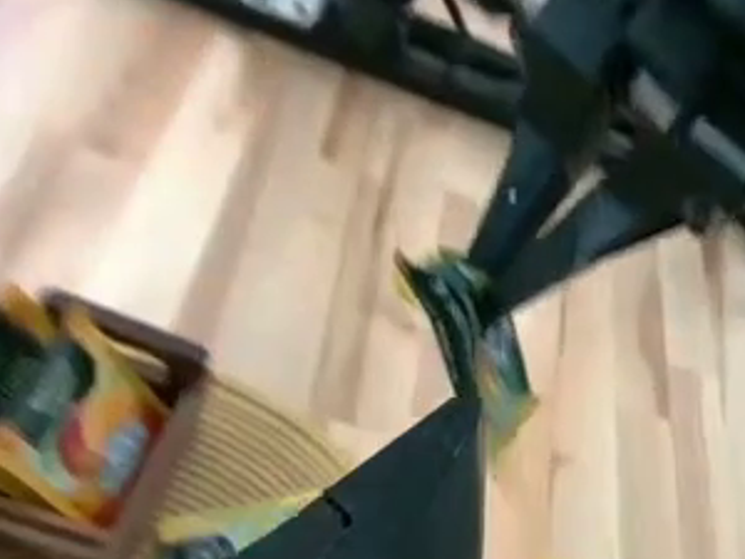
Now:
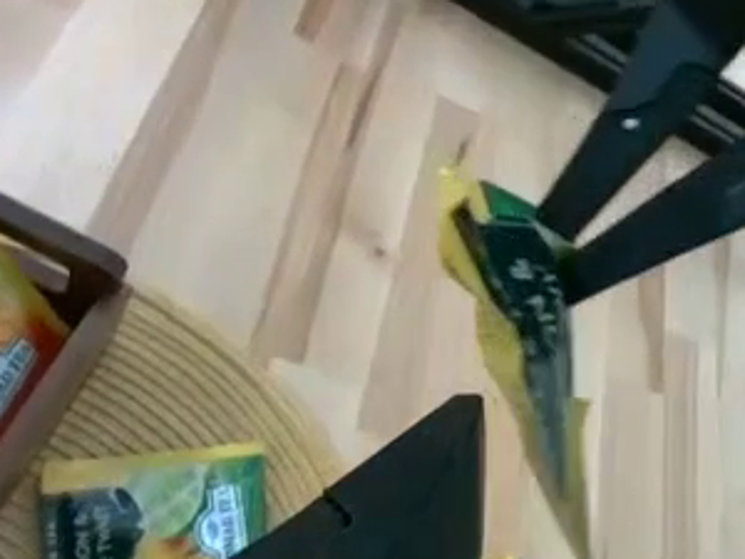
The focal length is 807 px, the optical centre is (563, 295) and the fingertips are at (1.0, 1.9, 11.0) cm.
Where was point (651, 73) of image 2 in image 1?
[522, 160]
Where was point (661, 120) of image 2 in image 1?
[530, 190]
